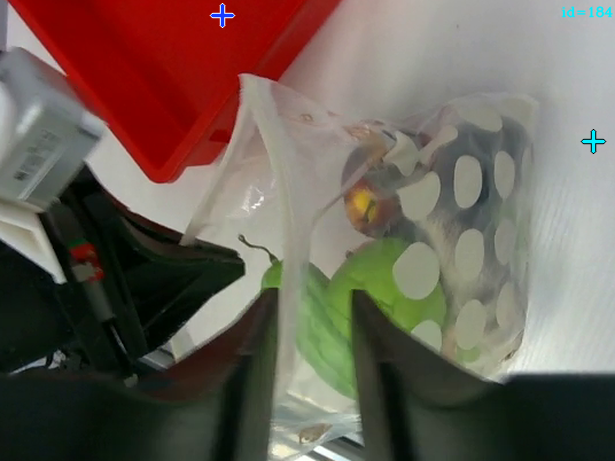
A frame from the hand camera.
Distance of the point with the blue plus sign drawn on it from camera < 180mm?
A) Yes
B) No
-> B)
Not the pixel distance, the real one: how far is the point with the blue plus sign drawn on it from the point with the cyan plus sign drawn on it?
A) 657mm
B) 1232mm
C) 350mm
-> C)
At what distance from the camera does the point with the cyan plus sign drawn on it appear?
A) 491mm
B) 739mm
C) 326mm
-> C)
